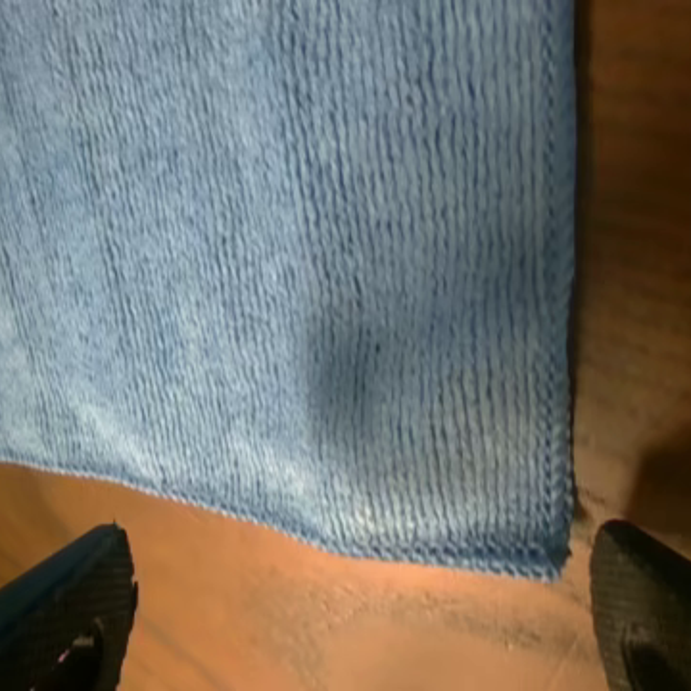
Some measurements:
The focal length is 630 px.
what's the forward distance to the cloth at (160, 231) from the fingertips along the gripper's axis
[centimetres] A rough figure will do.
6
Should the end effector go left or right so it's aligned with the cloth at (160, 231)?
left
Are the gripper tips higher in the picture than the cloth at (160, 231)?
no
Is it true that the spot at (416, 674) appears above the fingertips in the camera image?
no
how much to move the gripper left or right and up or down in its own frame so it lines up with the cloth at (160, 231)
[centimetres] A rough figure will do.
left 4, up 4
